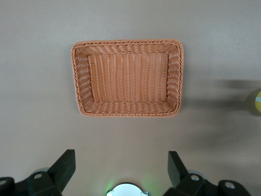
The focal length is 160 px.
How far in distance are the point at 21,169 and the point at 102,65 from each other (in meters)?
0.600

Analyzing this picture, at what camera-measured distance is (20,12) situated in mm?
518

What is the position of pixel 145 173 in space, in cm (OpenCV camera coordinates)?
(5.7, 31.7, 67.6)

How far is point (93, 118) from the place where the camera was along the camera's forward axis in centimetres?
61.4

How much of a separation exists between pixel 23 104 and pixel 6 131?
0.511 feet

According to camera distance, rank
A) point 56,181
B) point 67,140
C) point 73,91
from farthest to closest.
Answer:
point 67,140 → point 73,91 → point 56,181

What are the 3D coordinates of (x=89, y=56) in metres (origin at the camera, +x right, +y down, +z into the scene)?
(-0.146, -0.149, 0.545)

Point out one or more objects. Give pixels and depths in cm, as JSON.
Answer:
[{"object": "basket", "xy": [127, 78], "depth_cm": 56.1}]

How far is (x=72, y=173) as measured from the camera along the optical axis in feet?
0.485

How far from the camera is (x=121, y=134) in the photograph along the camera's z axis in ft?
2.060

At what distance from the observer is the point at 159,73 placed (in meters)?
0.550

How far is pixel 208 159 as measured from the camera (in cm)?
63.9

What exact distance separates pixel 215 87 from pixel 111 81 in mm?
369

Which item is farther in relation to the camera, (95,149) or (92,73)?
(95,149)

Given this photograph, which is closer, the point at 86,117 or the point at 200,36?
the point at 200,36

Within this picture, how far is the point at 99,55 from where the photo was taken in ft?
1.781

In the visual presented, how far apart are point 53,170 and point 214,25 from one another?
0.578 metres

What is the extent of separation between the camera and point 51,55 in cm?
55.3
